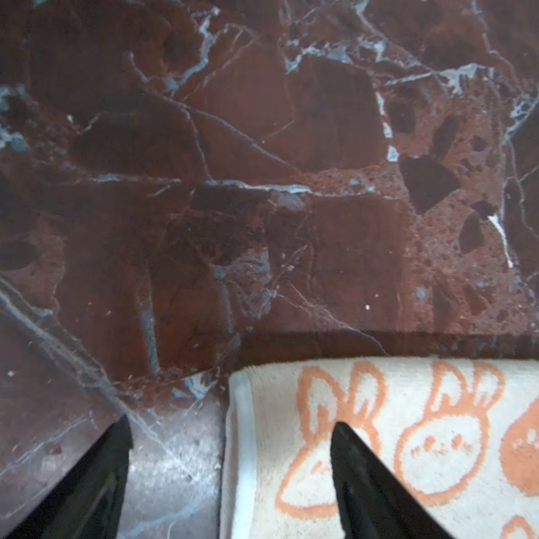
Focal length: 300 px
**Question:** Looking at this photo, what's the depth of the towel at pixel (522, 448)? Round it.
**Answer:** roughly 14 cm

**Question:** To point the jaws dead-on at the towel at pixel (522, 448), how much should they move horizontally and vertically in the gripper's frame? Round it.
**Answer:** right by 14 cm; down by 5 cm

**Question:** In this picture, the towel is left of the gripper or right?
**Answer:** right

